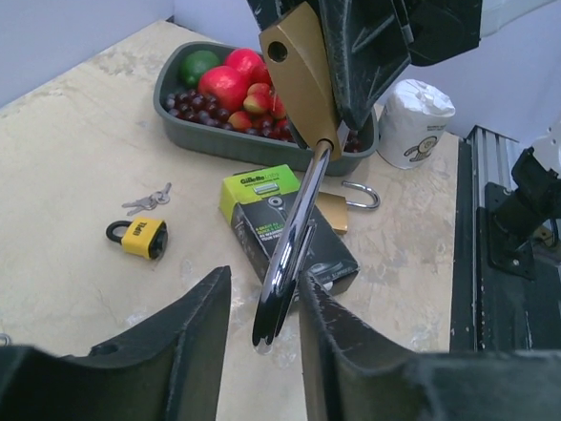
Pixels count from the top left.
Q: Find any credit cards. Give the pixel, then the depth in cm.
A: not visible
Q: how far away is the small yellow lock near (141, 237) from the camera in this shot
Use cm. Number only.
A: 42.2
